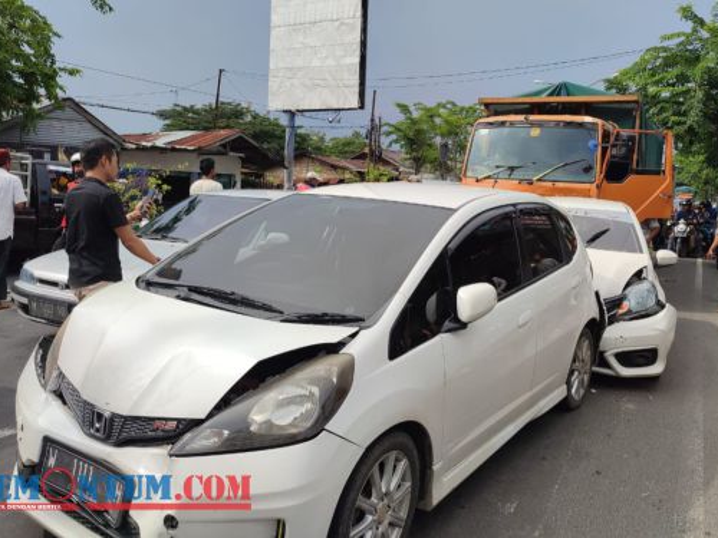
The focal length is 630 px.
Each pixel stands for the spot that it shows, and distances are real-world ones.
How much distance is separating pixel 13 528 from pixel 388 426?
6.01 feet

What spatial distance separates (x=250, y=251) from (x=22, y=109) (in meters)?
13.6

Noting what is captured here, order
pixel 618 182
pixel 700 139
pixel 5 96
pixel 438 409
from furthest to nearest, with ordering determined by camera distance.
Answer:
pixel 700 139
pixel 5 96
pixel 618 182
pixel 438 409

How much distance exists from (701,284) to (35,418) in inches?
459

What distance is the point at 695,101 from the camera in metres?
17.7

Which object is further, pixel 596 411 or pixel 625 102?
pixel 625 102

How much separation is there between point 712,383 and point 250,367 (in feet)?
16.1

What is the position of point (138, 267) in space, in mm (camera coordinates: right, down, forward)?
(-1903, -12, 5528)

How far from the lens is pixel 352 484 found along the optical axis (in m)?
2.30

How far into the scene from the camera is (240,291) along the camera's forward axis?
2973 mm

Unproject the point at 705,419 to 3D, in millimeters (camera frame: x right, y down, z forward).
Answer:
(2609, 1135, 4686)

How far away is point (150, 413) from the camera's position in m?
2.22

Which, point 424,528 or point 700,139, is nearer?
point 424,528

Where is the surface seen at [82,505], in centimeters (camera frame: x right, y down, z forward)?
(-98, 84, 228)

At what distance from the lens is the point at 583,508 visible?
130 inches

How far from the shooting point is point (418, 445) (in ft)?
9.00

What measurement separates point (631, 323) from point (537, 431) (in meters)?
1.60

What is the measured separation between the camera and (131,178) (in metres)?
9.93

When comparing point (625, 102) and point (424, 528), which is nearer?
point (424, 528)

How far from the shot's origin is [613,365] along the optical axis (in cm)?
529

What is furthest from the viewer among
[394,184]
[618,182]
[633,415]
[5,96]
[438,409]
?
[5,96]

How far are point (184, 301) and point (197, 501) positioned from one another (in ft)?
3.36

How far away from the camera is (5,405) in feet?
14.7
